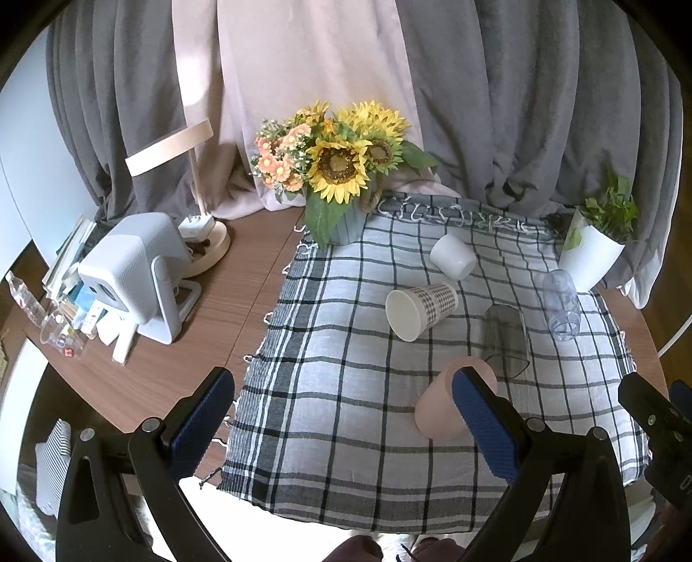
[request] what depth is the white projector at (134, 277) at
Measure in mm.
[reply] about 285 mm
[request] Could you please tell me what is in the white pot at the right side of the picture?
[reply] A green leafy plant
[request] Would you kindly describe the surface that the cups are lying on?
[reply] The cups are lying on a checked cloth with a fringed edge, spread over a wooden table.
[request] Which of the lamp at (195, 182) or the white cup at (452, 255) is the shorter distance from the camera?
[reply] the white cup
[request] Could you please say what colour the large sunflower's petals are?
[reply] The large sunflower's petals are yellow.
